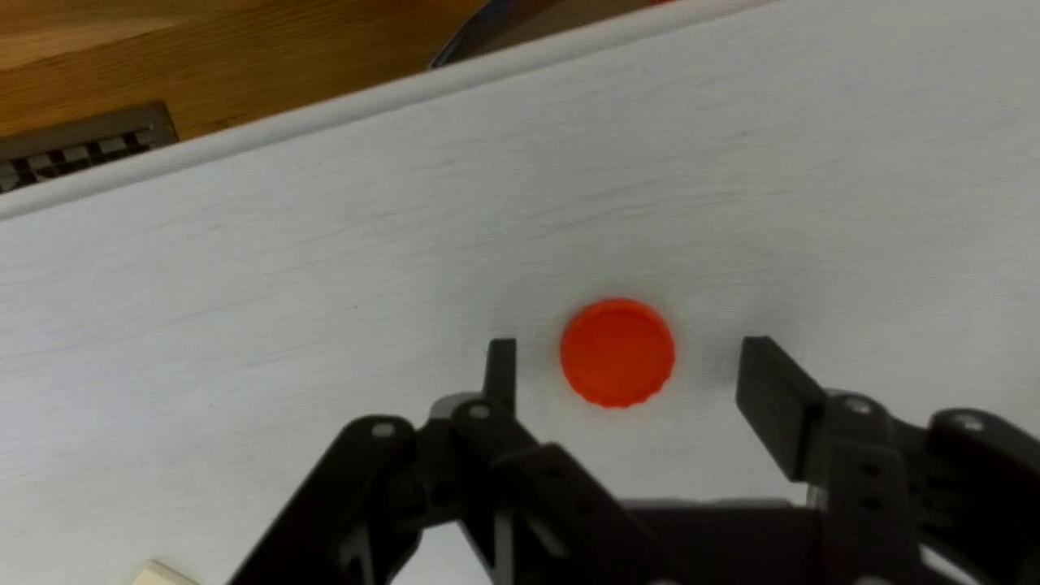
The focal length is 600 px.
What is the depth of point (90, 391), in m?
0.182
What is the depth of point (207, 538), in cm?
19.8
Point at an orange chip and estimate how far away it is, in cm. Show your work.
Pixel: (617, 353)
Opposite edges: (564, 377), (670, 327)
Size in the image = sqrt((670 - 564)^2 + (377 - 327)^2) = 117 px
Real size ≈ 3.3 cm
Depth = focal length * real size / size in the image = 600 * 3.3 / 117 = 16.9 cm
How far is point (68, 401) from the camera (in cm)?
18.4
